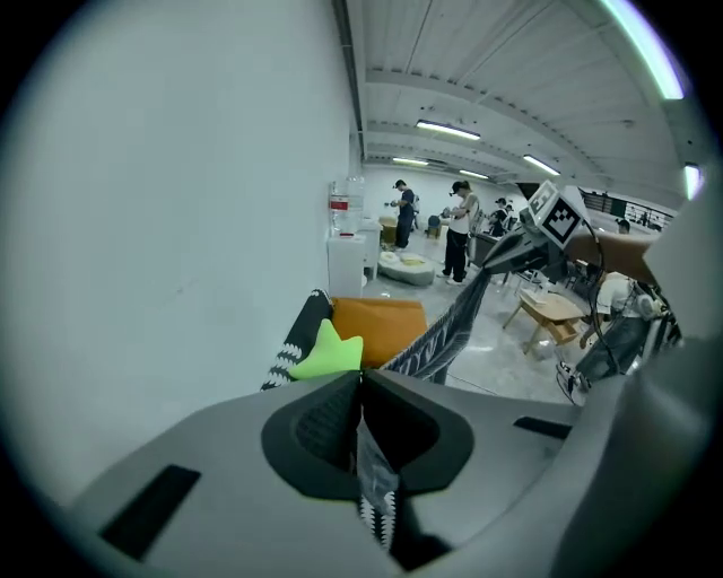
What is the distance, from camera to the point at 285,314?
64.7 centimetres

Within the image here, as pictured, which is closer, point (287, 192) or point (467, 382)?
point (287, 192)

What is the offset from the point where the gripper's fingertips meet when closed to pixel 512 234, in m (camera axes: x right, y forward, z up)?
(0.294, 0.153, 0.155)

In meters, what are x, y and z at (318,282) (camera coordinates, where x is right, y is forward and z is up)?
(-0.288, 1.135, 0.017)

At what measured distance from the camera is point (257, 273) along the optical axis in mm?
445

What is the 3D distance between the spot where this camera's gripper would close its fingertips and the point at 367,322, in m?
0.782

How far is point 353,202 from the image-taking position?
1.245 metres

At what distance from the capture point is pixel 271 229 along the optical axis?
50.5cm

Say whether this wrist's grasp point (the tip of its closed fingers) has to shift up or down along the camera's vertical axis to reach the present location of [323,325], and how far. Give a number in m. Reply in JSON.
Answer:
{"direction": "down", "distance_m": 0.099}

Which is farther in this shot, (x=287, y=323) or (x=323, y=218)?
(x=323, y=218)

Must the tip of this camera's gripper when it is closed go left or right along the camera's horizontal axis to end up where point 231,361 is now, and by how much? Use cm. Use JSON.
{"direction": "left", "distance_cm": 31.4}

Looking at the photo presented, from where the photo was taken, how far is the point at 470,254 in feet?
8.494

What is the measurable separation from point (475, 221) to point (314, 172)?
8.321ft

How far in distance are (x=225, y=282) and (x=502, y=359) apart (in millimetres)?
2146

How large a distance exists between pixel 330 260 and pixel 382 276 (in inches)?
65.15

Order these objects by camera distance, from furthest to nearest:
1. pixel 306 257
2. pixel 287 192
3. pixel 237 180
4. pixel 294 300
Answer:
pixel 306 257 > pixel 294 300 > pixel 287 192 > pixel 237 180

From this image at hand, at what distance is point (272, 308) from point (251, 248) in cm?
22.7

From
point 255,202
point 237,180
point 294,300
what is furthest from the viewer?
point 294,300

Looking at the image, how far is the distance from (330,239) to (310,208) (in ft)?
1.527

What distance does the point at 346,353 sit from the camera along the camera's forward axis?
0.646 m

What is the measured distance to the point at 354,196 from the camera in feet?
4.009

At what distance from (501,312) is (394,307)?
2.158m

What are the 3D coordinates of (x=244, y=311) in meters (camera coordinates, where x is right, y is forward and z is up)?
(-0.301, 0.391, -0.068)

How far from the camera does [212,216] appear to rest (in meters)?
0.261

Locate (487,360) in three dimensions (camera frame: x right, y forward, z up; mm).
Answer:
(1237, 1345, -737)

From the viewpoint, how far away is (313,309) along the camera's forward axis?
2.834 feet
